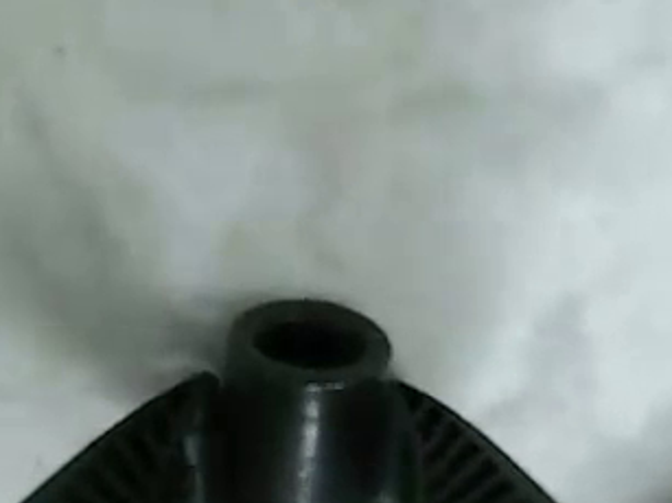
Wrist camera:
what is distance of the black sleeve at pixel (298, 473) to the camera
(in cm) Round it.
Roughly 12 centimeters.
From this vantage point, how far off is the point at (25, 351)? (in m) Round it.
It's roughly 0.14 meters from the lens.
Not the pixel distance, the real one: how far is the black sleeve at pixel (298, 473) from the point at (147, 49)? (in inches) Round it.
~2 inches
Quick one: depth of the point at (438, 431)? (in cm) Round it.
About 12 centimeters.
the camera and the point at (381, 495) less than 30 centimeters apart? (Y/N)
Y
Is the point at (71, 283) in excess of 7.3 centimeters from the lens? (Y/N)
Y
